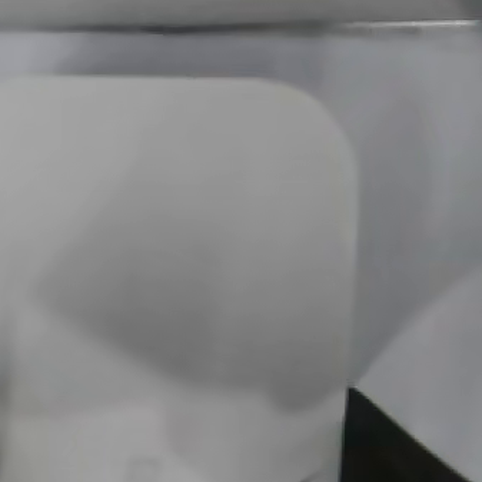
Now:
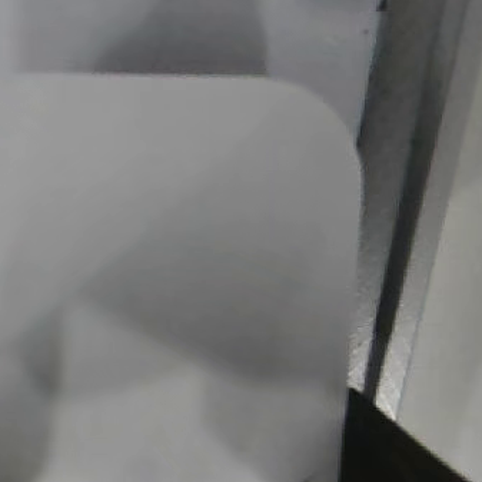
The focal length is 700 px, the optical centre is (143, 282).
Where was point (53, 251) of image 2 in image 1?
out of view
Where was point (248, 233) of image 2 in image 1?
out of view
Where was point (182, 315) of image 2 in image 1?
out of view
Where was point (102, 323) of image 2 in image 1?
out of view
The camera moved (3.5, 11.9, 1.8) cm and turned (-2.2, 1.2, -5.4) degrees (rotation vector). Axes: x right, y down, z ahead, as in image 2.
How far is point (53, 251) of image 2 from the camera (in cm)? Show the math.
Same point in image 1: out of view, so can't triangulate
Depth ~ 9.6 cm
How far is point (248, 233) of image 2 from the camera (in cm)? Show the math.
Same point in image 1: out of view, so can't triangulate
Depth ~ 9.6 cm
